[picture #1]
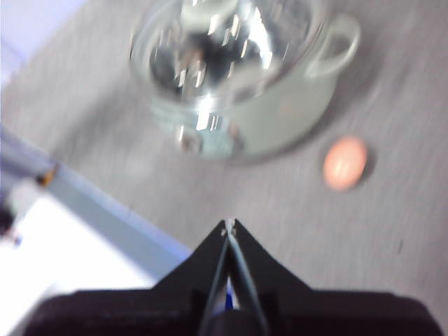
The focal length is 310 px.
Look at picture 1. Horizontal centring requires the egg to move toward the left.
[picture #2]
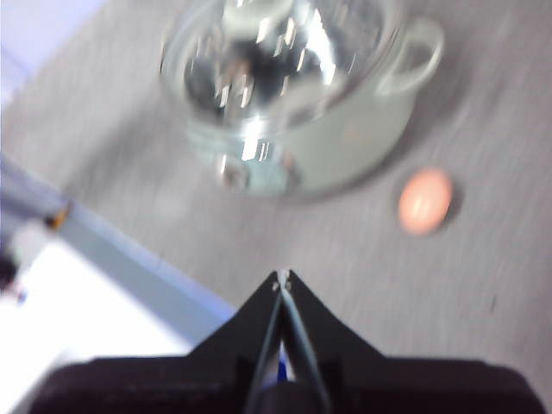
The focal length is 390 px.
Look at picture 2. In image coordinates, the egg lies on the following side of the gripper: right.
